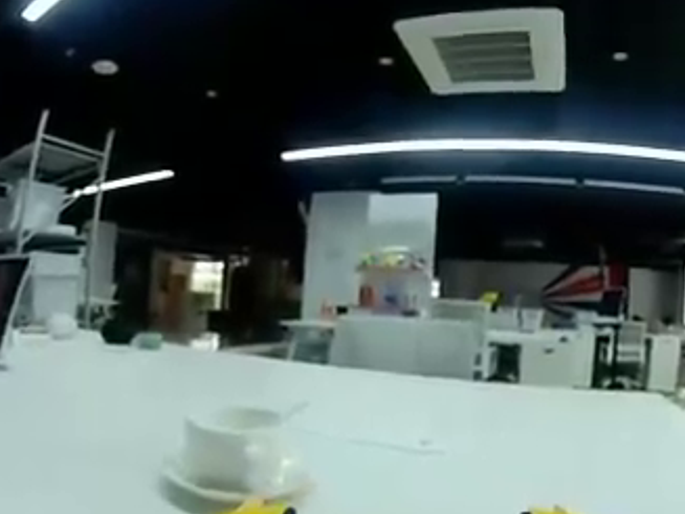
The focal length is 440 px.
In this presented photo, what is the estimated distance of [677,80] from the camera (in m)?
2.207

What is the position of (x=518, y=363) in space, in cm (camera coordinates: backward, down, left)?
(-307.7, 79.9, -132.2)

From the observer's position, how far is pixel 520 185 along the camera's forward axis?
5.041 m

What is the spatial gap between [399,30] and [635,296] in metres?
4.254

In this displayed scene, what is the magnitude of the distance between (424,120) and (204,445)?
12.173 ft

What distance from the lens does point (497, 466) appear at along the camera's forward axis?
1.465 ft

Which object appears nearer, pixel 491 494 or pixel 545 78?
pixel 491 494

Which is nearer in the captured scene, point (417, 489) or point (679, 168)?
point (417, 489)

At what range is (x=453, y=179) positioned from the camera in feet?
16.722

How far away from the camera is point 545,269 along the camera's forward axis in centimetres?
481.6

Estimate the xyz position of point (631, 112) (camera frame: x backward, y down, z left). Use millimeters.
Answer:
(-2802, -1218, -2202)

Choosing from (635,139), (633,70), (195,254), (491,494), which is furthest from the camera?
(195,254)

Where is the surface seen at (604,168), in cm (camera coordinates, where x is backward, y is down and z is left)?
(-411.9, -103.2, -278.0)

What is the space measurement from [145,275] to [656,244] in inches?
255.32

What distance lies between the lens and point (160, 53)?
2872 mm

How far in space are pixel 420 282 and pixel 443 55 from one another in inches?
90.58

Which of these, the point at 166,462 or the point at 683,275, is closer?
the point at 166,462

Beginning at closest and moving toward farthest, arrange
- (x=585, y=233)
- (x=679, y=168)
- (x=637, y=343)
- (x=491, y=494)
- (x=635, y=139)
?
1. (x=491, y=494)
2. (x=635, y=139)
3. (x=679, y=168)
4. (x=637, y=343)
5. (x=585, y=233)

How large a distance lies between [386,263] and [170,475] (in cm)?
405.2

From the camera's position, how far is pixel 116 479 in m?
0.355

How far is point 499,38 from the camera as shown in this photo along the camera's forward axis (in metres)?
2.188

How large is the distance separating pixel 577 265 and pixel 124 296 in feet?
18.411

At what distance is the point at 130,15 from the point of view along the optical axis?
2.388 meters
